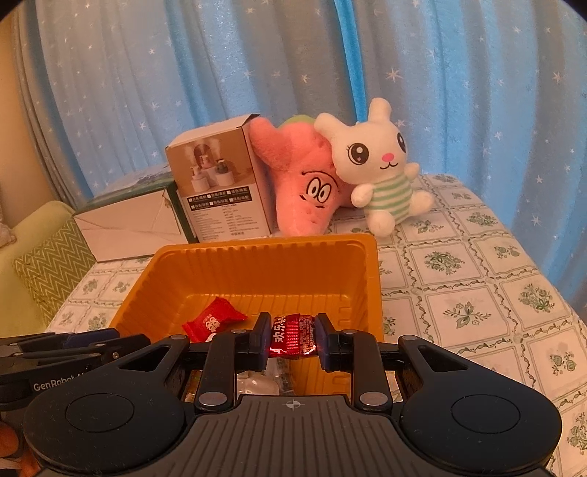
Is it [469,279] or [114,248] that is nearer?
[469,279]

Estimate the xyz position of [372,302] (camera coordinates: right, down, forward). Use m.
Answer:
(0.064, 0.039, 0.211)

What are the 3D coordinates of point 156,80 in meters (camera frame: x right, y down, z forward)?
(-0.394, -0.500, 0.601)

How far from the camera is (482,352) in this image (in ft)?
0.678

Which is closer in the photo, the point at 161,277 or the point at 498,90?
the point at 161,277

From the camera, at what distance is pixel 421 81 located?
41.2 cm

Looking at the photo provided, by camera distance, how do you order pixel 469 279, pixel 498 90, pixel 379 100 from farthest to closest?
pixel 498 90 → pixel 379 100 → pixel 469 279

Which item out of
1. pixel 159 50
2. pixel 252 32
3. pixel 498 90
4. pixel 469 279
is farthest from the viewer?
pixel 159 50

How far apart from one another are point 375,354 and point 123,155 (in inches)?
42.61

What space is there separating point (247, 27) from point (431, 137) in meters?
0.483

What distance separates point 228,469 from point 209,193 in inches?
16.43

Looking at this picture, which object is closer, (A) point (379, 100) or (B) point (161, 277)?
(B) point (161, 277)

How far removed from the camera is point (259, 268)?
31.1 centimetres

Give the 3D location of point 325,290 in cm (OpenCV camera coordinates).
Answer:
(3.7, 4.2, 30.7)

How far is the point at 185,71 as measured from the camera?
606mm

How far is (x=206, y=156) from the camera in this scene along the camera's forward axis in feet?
1.233

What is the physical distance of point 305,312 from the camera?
29.8cm

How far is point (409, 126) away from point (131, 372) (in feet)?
1.909

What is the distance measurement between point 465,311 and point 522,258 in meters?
0.139

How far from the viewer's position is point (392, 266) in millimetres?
329

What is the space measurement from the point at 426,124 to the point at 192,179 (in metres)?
0.458

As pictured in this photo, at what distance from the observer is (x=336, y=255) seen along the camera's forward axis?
282mm

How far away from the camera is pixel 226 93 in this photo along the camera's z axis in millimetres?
593
